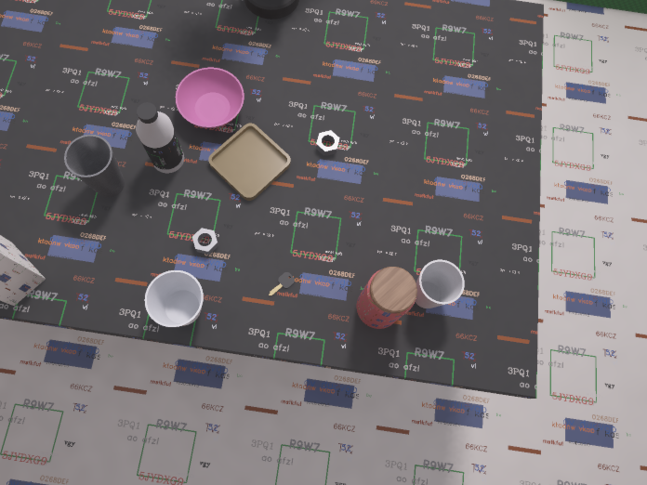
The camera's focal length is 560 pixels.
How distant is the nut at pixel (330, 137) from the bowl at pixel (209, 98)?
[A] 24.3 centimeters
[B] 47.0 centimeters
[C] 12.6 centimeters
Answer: A
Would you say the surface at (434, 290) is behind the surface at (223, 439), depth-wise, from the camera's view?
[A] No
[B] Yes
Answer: A
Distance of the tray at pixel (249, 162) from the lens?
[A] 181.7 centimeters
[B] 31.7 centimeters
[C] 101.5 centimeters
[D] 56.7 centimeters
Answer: C
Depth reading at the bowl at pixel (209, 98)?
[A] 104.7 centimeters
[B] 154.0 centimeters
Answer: A
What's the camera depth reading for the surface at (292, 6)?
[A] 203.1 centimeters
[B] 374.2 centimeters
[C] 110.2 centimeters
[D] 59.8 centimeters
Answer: C
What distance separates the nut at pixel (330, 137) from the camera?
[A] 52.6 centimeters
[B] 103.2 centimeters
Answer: B
